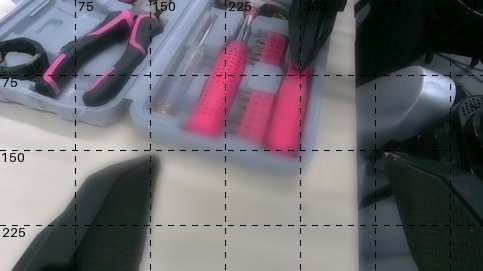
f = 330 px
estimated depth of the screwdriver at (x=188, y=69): 9.8 inches
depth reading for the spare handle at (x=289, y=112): 8.9 inches
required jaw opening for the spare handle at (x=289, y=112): 0.8 inches
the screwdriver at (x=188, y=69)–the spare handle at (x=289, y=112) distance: 3.3 inches
